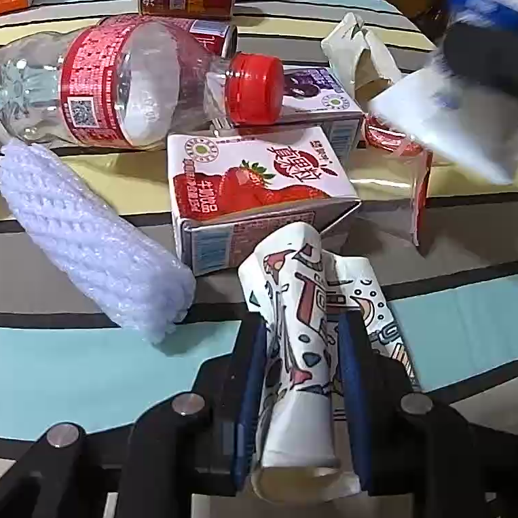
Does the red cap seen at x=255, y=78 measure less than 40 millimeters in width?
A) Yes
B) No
A
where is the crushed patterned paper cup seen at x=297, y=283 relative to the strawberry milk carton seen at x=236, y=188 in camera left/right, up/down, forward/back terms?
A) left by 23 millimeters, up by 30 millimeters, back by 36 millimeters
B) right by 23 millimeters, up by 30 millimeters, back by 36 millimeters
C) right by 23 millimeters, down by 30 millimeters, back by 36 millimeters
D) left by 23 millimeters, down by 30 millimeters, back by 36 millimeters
C
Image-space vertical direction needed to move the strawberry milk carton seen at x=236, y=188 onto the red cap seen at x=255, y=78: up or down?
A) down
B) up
B
